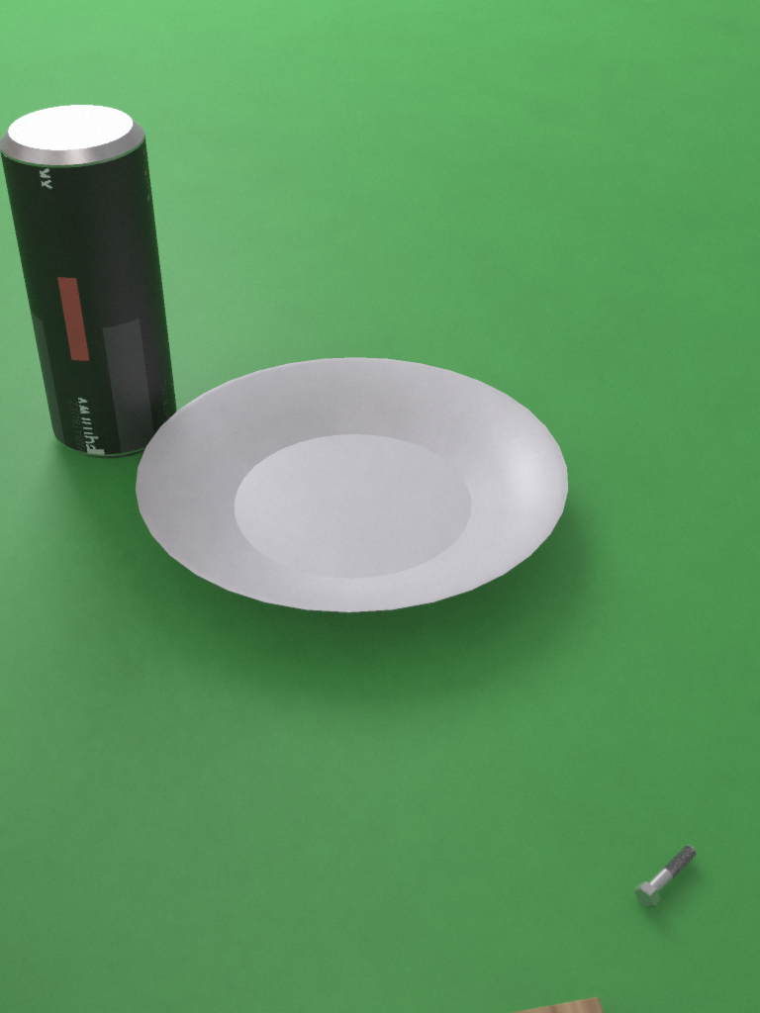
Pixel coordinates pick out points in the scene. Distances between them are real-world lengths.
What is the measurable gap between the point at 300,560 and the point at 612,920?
17.8cm

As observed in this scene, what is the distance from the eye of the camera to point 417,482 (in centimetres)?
50.5

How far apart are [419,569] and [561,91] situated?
540 mm

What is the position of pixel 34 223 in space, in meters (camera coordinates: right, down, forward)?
(-0.127, -0.104, 0.460)

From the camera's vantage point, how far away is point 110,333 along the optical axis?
48.6 centimetres

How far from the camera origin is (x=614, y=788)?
15.18 inches

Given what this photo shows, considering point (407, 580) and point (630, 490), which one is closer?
point (407, 580)

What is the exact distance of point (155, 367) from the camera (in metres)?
0.509

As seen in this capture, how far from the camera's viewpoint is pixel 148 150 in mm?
793

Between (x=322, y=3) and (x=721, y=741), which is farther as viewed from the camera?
(x=322, y=3)

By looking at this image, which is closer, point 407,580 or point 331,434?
point 407,580

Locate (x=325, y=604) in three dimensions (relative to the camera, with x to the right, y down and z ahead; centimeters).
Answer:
(-1.9, 3.3, 42.2)

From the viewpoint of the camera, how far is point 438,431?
527mm

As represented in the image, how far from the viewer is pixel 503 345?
0.600 meters

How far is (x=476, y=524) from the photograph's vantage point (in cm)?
48.0

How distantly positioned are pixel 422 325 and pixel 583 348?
3.13 inches

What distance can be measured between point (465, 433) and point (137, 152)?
17.2 cm
